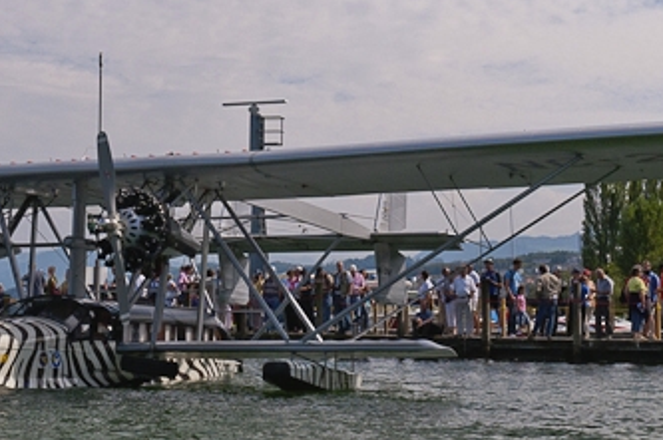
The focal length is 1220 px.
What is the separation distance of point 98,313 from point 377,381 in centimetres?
593

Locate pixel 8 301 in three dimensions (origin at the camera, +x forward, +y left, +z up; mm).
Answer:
(19508, 5227, -1335)

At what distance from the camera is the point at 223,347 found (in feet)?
55.7

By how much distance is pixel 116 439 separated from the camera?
12021 mm

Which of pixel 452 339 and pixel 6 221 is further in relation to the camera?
pixel 452 339

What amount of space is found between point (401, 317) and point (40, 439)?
19866 mm

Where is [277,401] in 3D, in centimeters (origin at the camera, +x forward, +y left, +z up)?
(1662, 74, -244)

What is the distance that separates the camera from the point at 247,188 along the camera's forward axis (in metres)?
19.3

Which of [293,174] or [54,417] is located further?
[293,174]

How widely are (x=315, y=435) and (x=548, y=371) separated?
1217 cm

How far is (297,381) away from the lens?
17.6 meters

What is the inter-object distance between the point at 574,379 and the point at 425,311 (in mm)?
9296

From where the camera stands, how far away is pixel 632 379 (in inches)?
859

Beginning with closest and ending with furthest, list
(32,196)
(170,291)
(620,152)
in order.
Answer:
(620,152), (32,196), (170,291)

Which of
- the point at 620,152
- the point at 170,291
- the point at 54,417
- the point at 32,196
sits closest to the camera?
the point at 54,417

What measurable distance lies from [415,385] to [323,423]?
22.0ft

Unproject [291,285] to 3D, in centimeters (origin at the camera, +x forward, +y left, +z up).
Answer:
(3004, 99, -160)

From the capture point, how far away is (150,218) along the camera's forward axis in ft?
56.5

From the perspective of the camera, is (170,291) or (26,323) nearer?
(26,323)

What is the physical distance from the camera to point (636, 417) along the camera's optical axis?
1513 centimetres

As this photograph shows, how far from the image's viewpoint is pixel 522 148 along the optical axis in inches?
640

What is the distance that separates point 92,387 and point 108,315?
110 cm

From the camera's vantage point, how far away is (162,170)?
1800 cm
